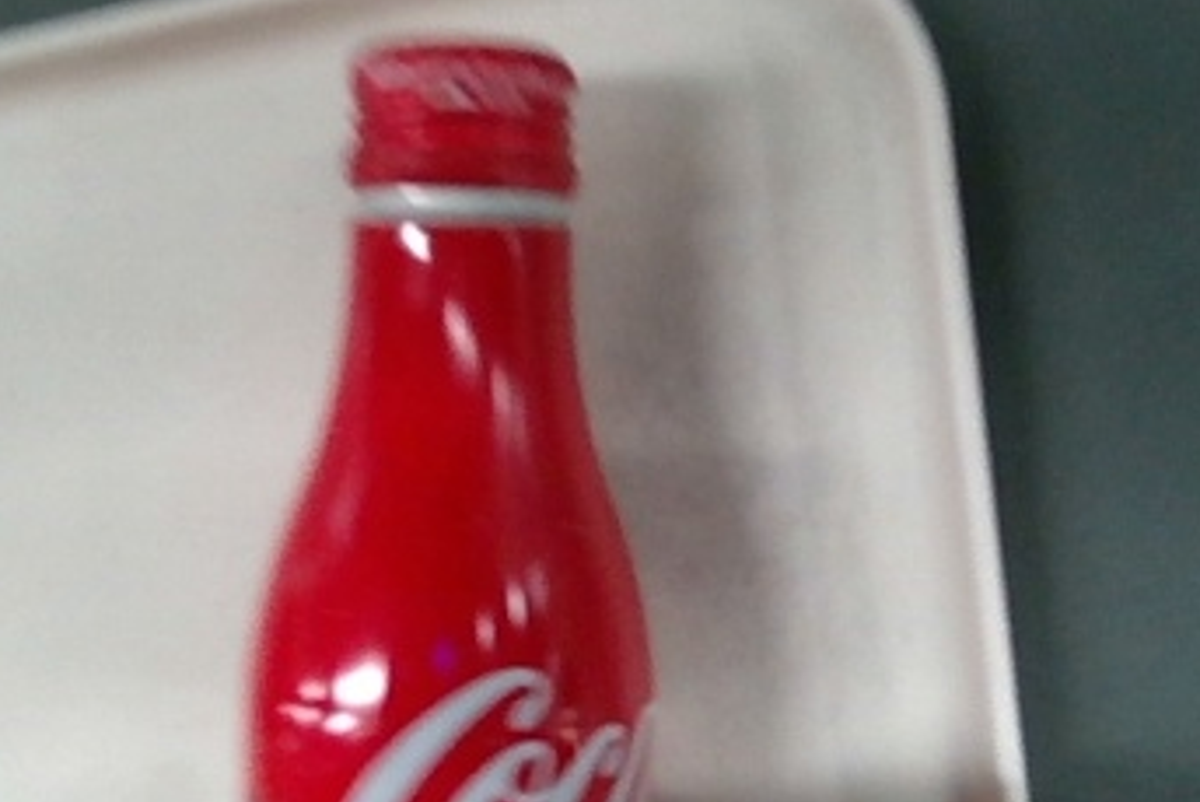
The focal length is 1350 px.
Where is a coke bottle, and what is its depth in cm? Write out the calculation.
Pixel: (463, 730)
Edge pixels: (260, 647), (645, 647)
Size in pixels = 645 − 260 = 385 px
Physical size ≈ 4.9 cm
Distance = focal length × physical size / size in pixels = 1350 × 4.9 / 385 = 17.2 cm
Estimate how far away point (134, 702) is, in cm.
23.4
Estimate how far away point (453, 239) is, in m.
0.164
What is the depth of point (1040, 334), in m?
0.197
